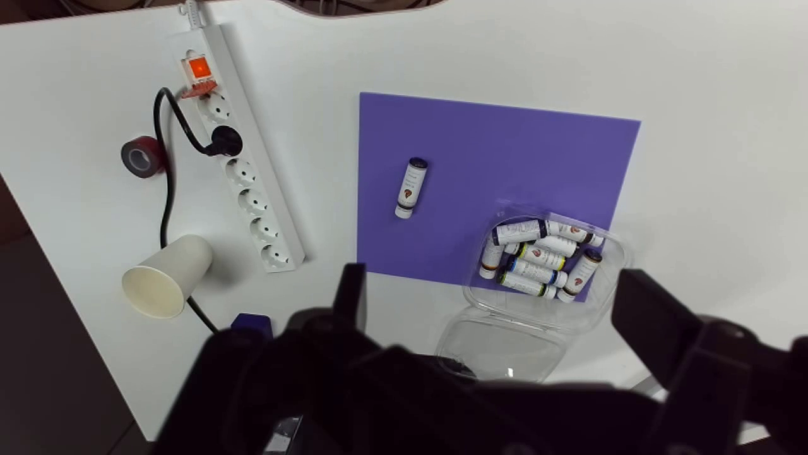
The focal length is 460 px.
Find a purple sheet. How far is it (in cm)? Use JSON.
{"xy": [441, 139], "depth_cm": 56.7}
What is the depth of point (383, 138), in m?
0.576
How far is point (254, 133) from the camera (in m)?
0.585
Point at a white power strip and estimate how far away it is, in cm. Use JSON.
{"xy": [252, 158], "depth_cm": 57.8}
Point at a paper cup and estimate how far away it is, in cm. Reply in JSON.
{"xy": [183, 266], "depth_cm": 63.4}
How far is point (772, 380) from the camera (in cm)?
11.2
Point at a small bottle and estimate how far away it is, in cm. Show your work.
Position in the image: (409, 188)
Opposite edges: (401, 218), (420, 158)
Size in the image = √((420 - 401)² + (218 - 158)²) = 63 px
Actual size ≈ 8.3 cm
Depth = focal length · actual size / size in the image = 460 · 8.3 / 63 = 60.6 cm
